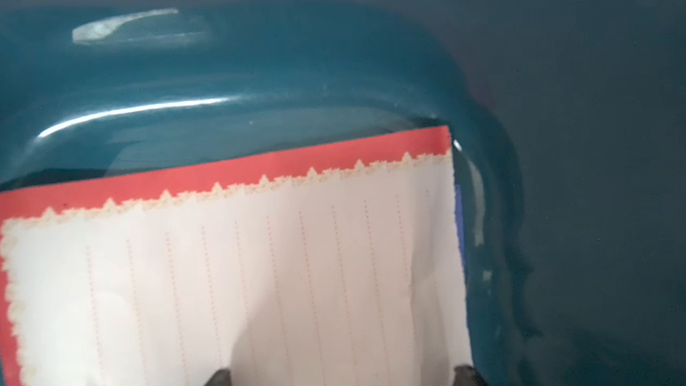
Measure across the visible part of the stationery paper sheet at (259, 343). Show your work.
Physical size ≈ 12.8 cm
Edge pixels: (5, 378), (465, 315)
Size in the image = √((465 - 5)² + (378 - 315)²) = 464 px
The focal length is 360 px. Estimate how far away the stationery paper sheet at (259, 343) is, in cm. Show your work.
Depth = focal length · physical size / size in the image = 360 · 12.8 / 464 = 9.9 cm
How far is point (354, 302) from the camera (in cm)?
10.2
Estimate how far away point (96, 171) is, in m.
0.10
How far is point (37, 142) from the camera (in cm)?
9.2
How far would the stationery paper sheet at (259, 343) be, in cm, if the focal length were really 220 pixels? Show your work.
Depth = focal length · physical size / size in the image = 220 · 12.8 / 464 = 6.1 cm
